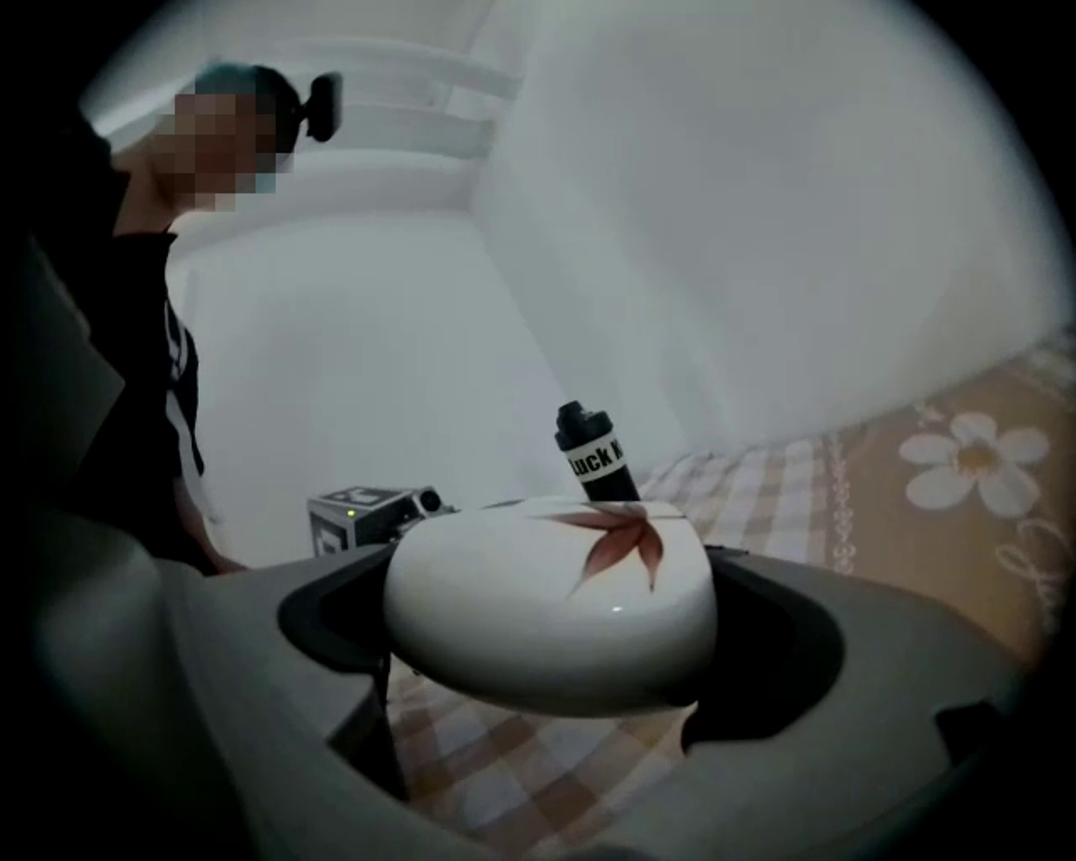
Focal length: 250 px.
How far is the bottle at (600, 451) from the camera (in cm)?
35.1
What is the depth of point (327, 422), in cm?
46.4
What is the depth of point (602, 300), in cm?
53.5
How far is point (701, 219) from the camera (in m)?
0.312
